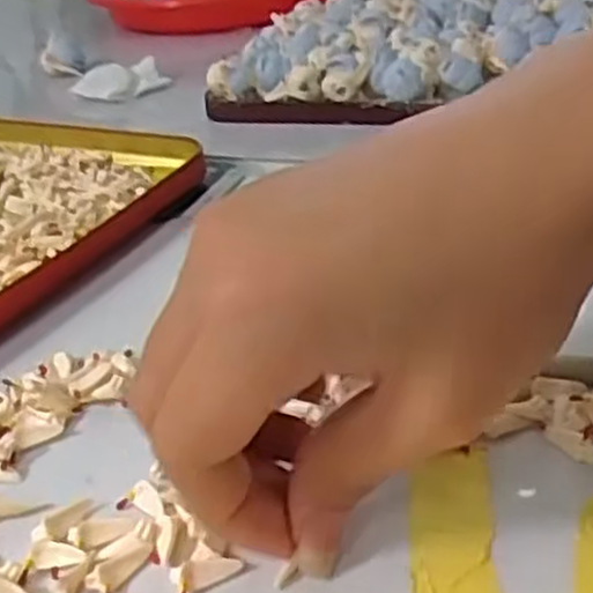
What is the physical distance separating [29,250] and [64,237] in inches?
0.56

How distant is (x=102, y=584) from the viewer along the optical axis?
8.05 inches

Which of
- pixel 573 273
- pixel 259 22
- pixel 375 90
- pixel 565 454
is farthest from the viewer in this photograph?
pixel 259 22

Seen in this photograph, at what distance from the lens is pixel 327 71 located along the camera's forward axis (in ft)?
1.47

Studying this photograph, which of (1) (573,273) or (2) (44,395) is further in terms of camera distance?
(2) (44,395)

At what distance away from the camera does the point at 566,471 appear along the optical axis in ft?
0.72

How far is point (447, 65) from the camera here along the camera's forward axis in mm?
433

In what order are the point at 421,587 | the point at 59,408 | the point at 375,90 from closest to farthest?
the point at 421,587
the point at 59,408
the point at 375,90

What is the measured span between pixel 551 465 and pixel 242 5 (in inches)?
19.81

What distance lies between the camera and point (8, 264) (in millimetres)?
336

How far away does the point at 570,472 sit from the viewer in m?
0.22

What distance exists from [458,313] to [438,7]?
44.1 cm

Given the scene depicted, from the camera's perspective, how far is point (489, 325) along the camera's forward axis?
165 mm

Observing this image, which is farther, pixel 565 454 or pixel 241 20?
pixel 241 20

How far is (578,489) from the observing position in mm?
215

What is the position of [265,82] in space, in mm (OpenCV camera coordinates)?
(-17, -117, 467)

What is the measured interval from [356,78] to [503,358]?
307 millimetres

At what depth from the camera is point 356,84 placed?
445 millimetres

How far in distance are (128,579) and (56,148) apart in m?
0.29

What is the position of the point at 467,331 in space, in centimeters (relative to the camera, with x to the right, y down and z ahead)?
(3.3, 0.7, 16.3)

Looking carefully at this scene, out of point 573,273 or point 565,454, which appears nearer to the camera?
point 573,273

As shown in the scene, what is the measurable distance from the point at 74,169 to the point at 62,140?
0.126 ft

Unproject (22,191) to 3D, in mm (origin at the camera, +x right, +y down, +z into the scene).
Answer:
(-129, -50, 412)
